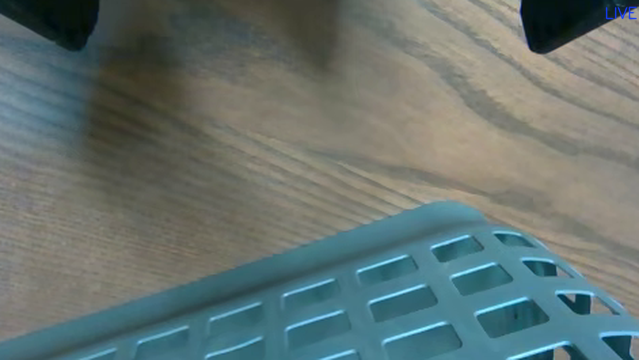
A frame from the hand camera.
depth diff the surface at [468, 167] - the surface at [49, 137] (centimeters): 5
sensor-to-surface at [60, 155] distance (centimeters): 20
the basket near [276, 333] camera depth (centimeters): 18
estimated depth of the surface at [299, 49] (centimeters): 19
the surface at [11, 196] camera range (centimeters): 20
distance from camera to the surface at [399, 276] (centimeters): 20
